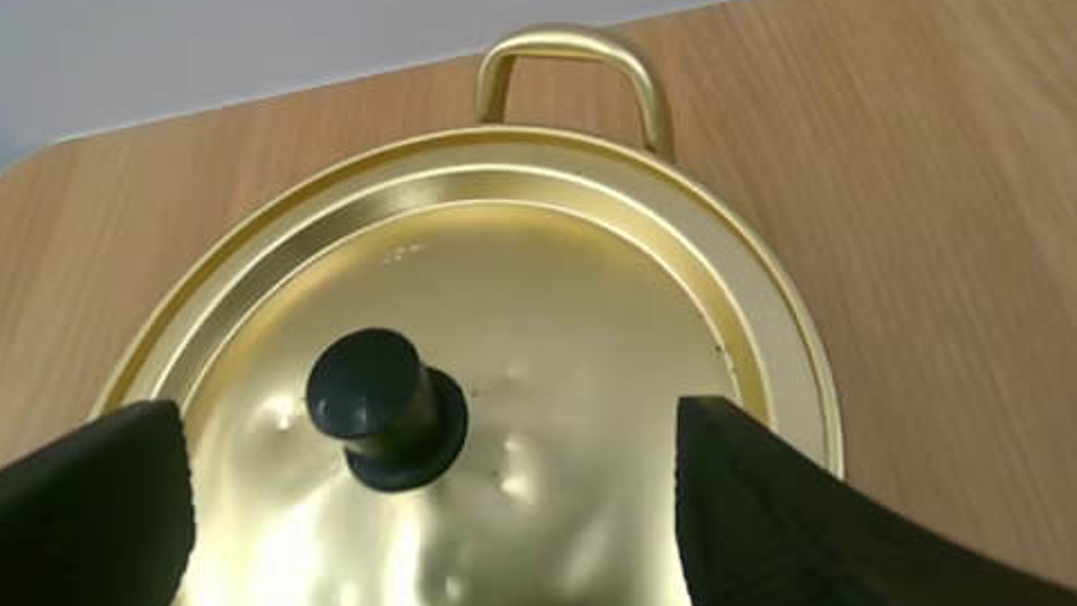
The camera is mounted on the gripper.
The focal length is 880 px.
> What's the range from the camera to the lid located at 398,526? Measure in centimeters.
16.9cm
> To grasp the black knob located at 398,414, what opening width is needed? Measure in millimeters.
21mm
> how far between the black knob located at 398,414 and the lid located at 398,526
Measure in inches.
1.0in
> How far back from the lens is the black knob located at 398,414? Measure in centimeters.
15.9cm
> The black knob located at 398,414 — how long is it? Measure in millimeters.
33mm
